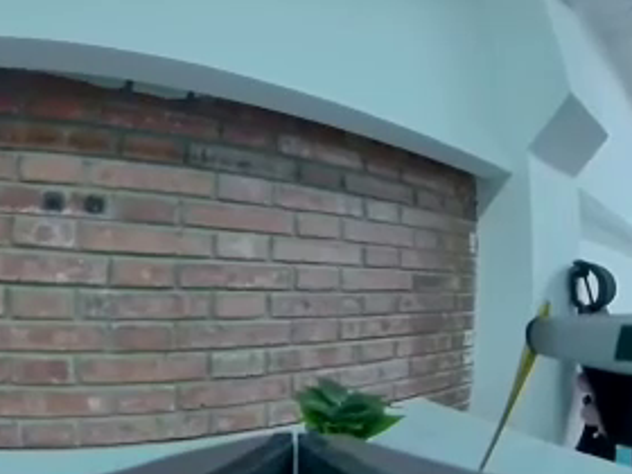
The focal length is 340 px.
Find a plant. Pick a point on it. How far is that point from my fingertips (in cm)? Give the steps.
Where the fingertips would meet: pixel (322, 423), depth ≈ 11.0 cm
Plant: pixel (341, 411), depth ≈ 47.6 cm
Ahead = object depth - fingertip depth = 47.6 - 11.0 = 36.6 cm
Right of the fingertips ≈ 5.5 cm
Down from the fingertips ≈ 16.0 cm
Total distance = sqrt(ahead^2 + right^2 + down^2) = sqrt(36.6^2 + 5.5^2 + 16.0^2) = 40.3 cm
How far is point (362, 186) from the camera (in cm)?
81.7
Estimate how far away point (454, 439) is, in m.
0.621
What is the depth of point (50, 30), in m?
0.385
